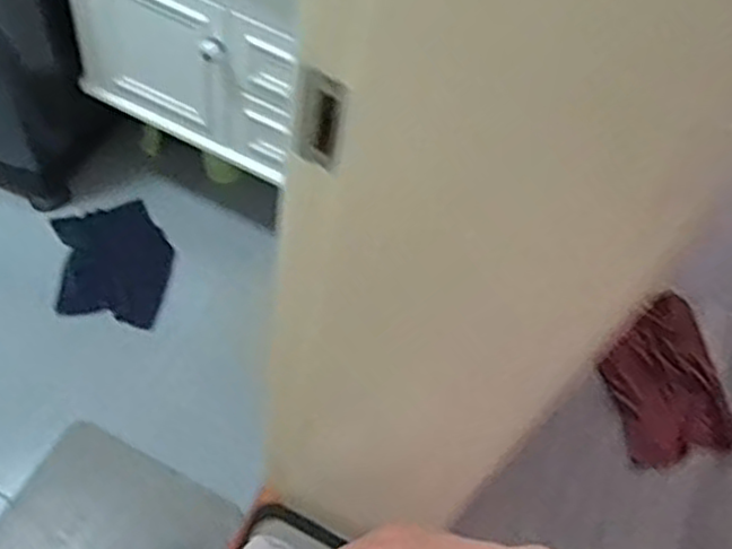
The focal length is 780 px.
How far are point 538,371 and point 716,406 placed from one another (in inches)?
14.86

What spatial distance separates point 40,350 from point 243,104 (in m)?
0.667

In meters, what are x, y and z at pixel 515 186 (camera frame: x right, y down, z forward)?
(0.344, -0.202, 1.806)

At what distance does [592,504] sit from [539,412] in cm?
21.7

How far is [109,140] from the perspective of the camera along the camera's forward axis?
5.704ft

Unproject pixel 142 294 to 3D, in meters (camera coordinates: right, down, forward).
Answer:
(-0.475, 0.042, 1.648)

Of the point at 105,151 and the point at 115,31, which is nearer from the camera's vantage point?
the point at 115,31

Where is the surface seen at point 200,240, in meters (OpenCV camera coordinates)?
(-0.364, -0.076, 1.704)

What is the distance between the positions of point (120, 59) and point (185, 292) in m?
0.498

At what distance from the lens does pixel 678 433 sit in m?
1.624

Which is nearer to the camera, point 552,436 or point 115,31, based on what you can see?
point 115,31

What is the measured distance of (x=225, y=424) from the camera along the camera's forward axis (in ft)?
5.011

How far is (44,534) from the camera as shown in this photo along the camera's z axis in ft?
4.445

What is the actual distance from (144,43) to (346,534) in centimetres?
98.4

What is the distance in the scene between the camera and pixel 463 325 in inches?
66.53

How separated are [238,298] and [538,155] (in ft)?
2.449

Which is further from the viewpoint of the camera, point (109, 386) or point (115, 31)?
point (109, 386)

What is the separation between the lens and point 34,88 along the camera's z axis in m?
1.499

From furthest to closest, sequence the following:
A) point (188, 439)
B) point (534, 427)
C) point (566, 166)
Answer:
point (566, 166) > point (534, 427) > point (188, 439)

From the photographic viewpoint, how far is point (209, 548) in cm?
140.1

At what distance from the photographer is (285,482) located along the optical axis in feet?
4.848

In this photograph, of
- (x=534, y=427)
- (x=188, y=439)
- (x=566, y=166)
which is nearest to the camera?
(x=188, y=439)

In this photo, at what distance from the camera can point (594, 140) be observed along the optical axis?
183.3 centimetres
